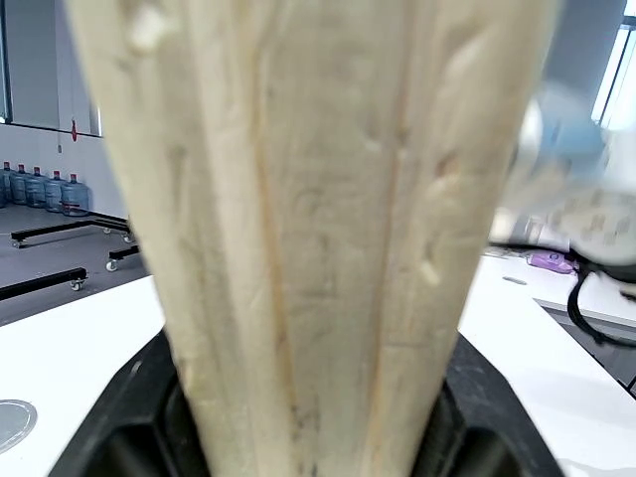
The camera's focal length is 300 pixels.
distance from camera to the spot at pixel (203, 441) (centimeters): 6.2
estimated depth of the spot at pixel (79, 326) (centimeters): 34.3
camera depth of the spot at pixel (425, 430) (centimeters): 6.1
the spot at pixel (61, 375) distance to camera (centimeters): 27.2
